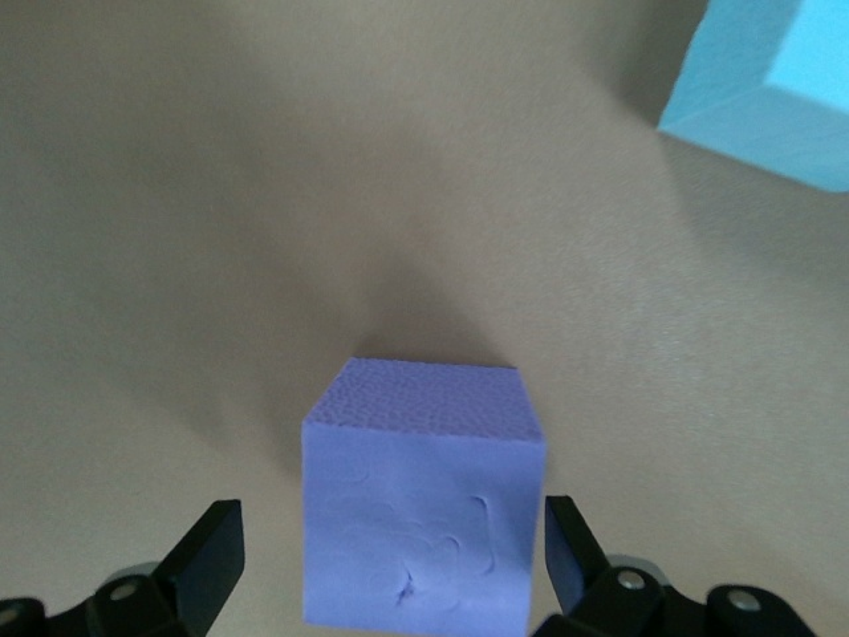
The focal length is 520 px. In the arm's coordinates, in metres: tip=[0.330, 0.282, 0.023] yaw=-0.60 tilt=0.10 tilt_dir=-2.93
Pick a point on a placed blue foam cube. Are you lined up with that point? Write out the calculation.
Placed blue foam cube: pixel (426, 451)
Going straight down, the gripper lands at: (394, 507)
Gap right in the picture ≈ 0.013 m
Gap up in the picture ≈ 0.036 m
Picture right, in the arm's axes = (cos(yaw), sin(yaw)) = (cos(-0.60), sin(-0.60)) = (0.825, -0.565)
Picture up, in the arm's axes = (-sin(yaw), cos(yaw)) = (0.565, 0.825)
Move = gap right × picture right + gap up × picture up = 0.013 × (0.825, -0.565) + 0.036 × (0.565, 0.825) = (0.031, 0.022) m
Goal = tip + move = (0.330, 0.282) + (0.031, 0.022) = (0.361, 0.304) m
Distance to move = √(0.031² + 0.022²) = 0.038 m
Lined up (within 0.02 m)? 0.038 ≥ 0.02, so no
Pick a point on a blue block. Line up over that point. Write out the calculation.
Blue block: pixel (759, 98)
Going straight down, the gripper lands at: (394, 507)
Gap right in the picture ≈ 0.088 m
Gap up in the picture ≈ 0.116 m
Picture right, in the arm's axes = (cos(yaw), sin(yaw)) = (cos(-0.60), sin(-0.60)) = (0.825, -0.565)
Picture up, in the arm's axes = (-sin(yaw), cos(yaw)) = (0.565, 0.825)
Move = gap right × picture right + gap up × picture up = 0.088 × (0.825, -0.565) + 0.116 × (0.565, 0.825) = (0.138, 0.046) m
Goal = tip + move = (0.330, 0.282) + (0.138, 0.046) = (0.468, 0.328) m
Distance to move = √(0.138² + 0.046²) = 0.145 m
Lined up to begin with (within 0.02 m)? 0.145 ≥ 0.02, so no
